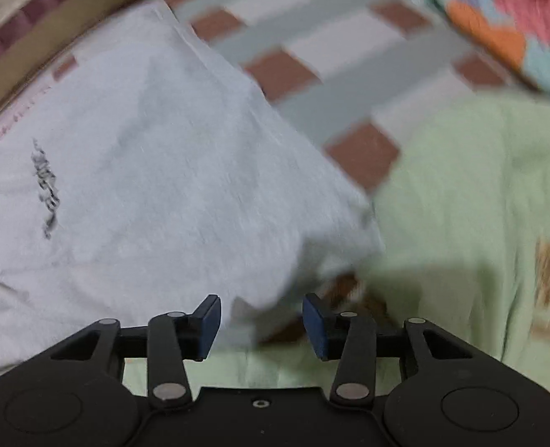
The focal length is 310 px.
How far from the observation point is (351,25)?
0.966 ft

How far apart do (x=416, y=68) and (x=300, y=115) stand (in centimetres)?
14.1

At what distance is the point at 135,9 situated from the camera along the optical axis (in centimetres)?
36.4

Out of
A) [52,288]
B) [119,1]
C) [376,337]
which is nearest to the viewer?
[376,337]

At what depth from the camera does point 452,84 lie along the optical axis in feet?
0.839

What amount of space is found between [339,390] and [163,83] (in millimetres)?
317

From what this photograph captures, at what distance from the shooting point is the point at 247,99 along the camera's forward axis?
0.266 metres

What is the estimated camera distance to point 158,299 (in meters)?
0.202

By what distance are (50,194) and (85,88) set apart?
147mm

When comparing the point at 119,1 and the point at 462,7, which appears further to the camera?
the point at 119,1

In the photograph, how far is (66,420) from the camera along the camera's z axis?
0.038m

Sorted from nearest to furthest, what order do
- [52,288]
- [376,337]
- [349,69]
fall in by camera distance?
1. [376,337]
2. [52,288]
3. [349,69]

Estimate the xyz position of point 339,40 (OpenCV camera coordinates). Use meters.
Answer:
(0.072, -0.196, 0.286)

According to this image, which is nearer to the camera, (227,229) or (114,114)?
(227,229)

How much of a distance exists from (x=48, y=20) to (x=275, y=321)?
545mm

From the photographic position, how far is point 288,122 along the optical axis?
25.5 centimetres

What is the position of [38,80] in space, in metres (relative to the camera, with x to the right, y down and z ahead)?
(-0.368, -0.229, 0.343)

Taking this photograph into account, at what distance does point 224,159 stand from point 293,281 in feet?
0.376

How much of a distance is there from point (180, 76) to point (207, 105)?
5.8 cm

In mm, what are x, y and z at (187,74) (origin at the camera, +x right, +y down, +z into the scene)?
(-89, -156, 286)

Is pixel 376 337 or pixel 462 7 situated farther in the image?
pixel 462 7

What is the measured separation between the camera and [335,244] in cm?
20.0

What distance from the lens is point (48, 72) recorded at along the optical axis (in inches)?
13.56
